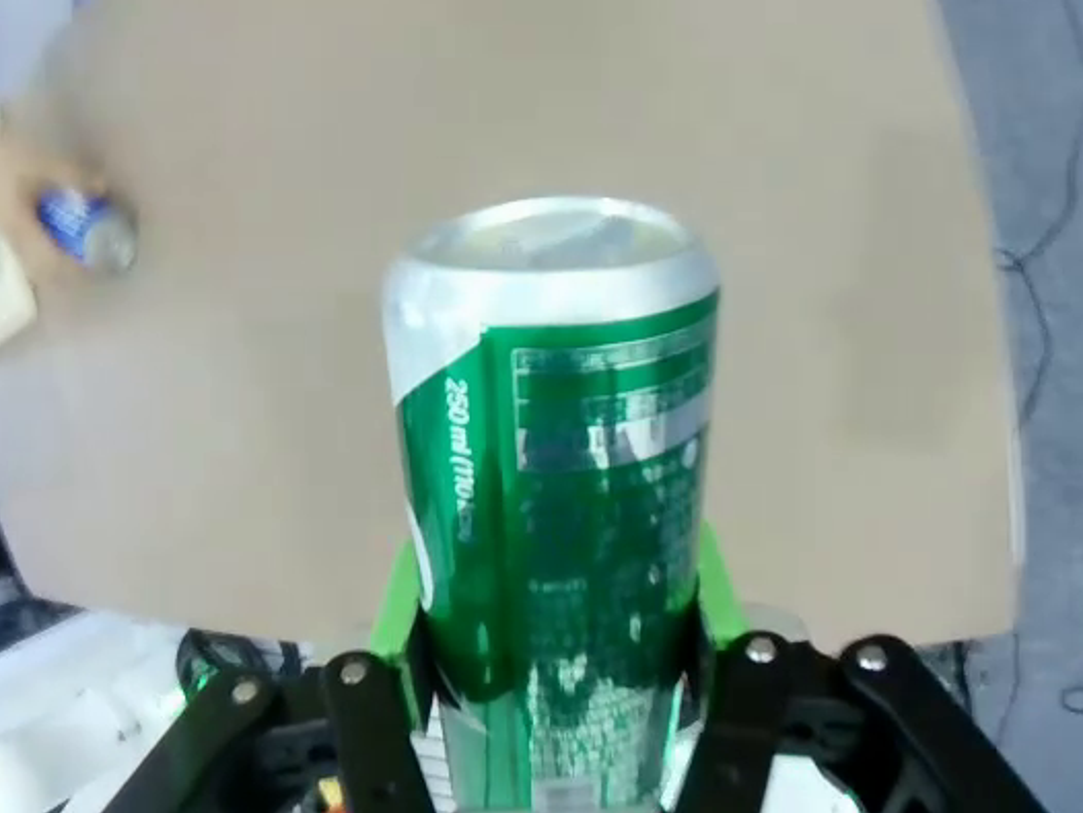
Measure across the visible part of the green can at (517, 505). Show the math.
Real span ≈ 5.1 cm
Endpoints: (408, 505), (701, 505)
Apparent span = 701 - 408 = 293 px
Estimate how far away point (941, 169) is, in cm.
29.8
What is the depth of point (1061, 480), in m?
1.107
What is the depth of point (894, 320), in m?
0.321
